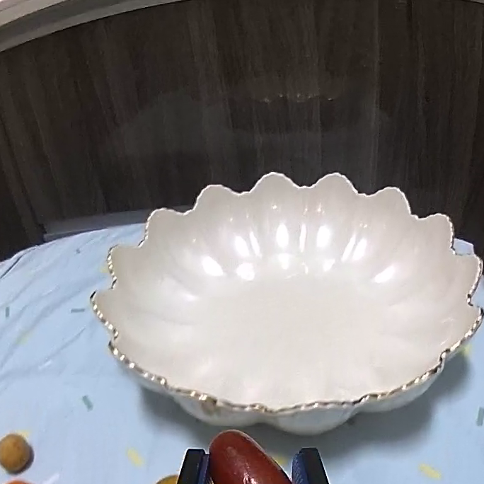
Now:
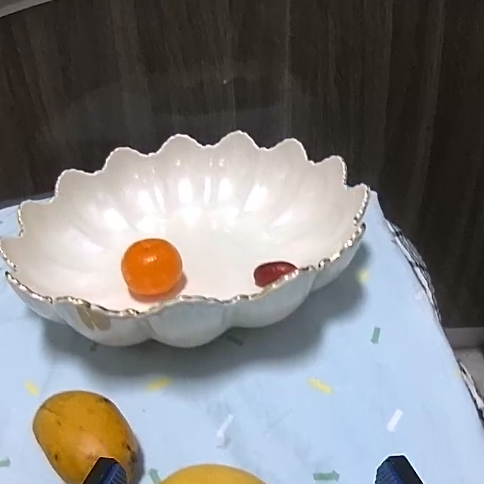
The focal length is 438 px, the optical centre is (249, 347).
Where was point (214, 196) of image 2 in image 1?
[311, 243]
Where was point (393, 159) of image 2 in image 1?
[477, 193]
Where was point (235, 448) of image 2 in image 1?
out of view
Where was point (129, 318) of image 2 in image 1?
[253, 412]
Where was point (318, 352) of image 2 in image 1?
[428, 435]
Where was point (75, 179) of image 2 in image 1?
[166, 219]
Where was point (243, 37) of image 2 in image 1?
[330, 59]
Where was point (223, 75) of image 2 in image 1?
[309, 98]
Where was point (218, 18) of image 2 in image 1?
[304, 38]
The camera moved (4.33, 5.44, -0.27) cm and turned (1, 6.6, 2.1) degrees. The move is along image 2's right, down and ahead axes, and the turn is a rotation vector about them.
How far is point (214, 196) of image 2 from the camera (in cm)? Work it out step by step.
Match in image 1: (311, 243)
Lens distortion: too large to triangulate
Depth ≈ 41.1 cm
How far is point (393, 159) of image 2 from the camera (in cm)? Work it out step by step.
Match in image 1: (477, 193)
Lens distortion: too large to triangulate
Depth ≈ 59.7 cm
